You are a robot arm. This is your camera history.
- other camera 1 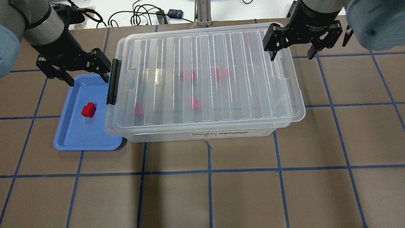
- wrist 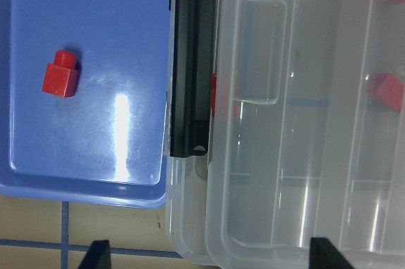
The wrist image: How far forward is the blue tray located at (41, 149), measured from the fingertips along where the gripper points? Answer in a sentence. Depth-wise, along the approach, the blue tray located at (41, 149) lies in front of the fingers by 296 mm.
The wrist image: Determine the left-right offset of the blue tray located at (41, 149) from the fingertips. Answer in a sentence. The horizontal offset in the image from the tool tip to the blue tray located at (41, 149) is 213 mm to the left.
